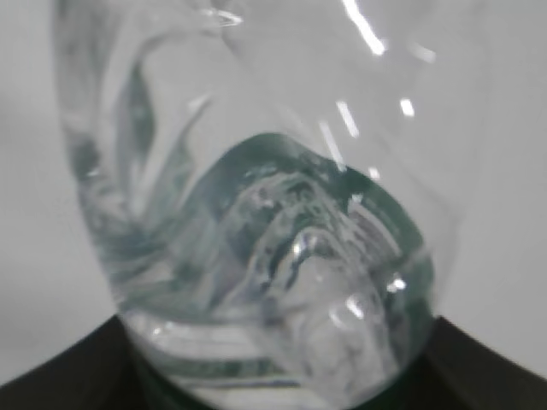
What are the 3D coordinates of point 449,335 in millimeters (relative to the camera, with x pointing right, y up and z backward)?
(33, -28, -81)

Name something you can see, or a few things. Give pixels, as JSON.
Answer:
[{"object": "bottle", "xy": [257, 214]}]

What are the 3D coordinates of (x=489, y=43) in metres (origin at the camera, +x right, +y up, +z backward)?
(0.167, 0.114, -0.331)

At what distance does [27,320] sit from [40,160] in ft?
0.33

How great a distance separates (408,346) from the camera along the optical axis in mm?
82

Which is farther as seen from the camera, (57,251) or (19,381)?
(57,251)

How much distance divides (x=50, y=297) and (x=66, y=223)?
0.159ft

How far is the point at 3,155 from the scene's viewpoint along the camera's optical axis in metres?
0.24

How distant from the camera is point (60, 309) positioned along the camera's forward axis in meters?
0.23

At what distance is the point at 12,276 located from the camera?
0.21 meters

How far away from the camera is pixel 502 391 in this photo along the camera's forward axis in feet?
0.20

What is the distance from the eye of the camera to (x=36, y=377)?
0.218ft

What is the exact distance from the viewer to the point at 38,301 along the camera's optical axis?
21.7cm

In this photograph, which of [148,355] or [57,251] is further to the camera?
[57,251]

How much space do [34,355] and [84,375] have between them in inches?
6.58

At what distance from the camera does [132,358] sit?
0.07 meters
